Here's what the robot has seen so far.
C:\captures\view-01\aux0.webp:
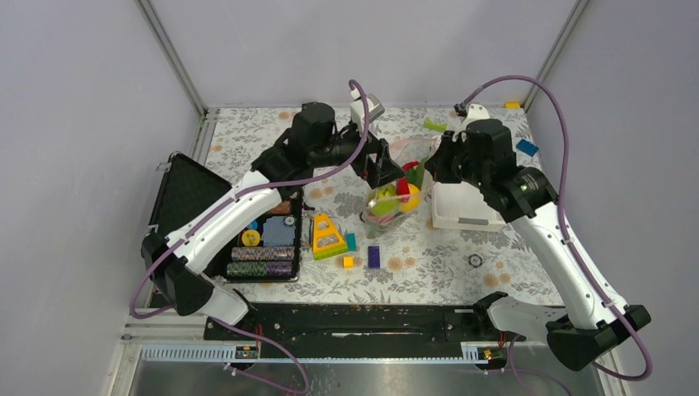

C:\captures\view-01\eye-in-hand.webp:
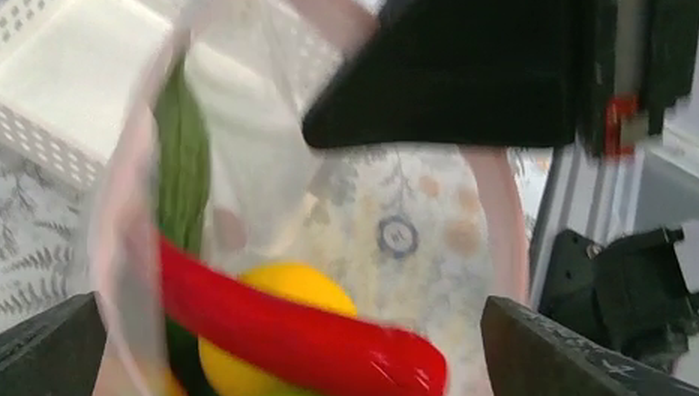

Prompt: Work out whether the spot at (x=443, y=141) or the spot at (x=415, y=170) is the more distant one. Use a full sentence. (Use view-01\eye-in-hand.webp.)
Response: Ranking the spot at (x=443, y=141) and the spot at (x=415, y=170) by depth, the farther comes out as the spot at (x=415, y=170).

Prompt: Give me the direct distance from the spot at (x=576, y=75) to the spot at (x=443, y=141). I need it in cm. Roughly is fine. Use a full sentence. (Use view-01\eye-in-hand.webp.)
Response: The spot at (x=576, y=75) and the spot at (x=443, y=141) sit about 4 centimeters from each other.

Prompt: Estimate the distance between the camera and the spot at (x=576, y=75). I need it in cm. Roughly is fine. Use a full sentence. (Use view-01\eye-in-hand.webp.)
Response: Looking through the camera, the spot at (x=576, y=75) is about 17 centimeters away.

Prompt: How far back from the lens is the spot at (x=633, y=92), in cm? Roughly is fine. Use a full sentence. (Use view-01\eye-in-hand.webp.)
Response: From where the picture was taken, the spot at (x=633, y=92) is about 16 centimeters away.

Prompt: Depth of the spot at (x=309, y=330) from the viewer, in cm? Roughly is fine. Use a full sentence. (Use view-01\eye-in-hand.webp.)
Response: The spot at (x=309, y=330) appears at a camera distance of 20 centimeters.

